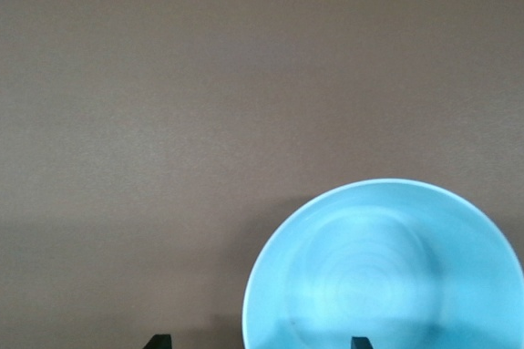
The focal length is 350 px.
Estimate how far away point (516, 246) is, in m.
0.191
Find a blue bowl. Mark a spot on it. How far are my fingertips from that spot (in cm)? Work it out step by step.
Where the fingertips would meet: at (264, 348), depth ≈ 16.4 cm
Blue bowl: at (393, 261), depth ≈ 18.9 cm
Ahead = object depth - fingertip depth = 18.9 - 16.4 = 2.5 cm
Right of the fingertips ≈ 6.8 cm
Down from the fingertips ≈ -3.7 cm
Distance = √(ahead² + right² + down²) = √(2.5² + 6.8² + (-3.7)²) = 8.1 cm
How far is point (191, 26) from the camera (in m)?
0.188
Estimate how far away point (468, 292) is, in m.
0.172
